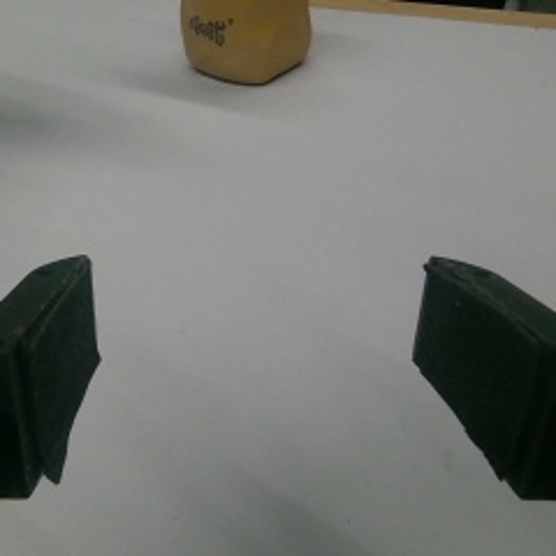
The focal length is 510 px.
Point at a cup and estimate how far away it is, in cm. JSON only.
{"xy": [244, 38], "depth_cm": 29.2}
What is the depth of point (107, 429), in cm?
15.6
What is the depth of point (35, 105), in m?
0.335
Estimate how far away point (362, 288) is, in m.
0.186
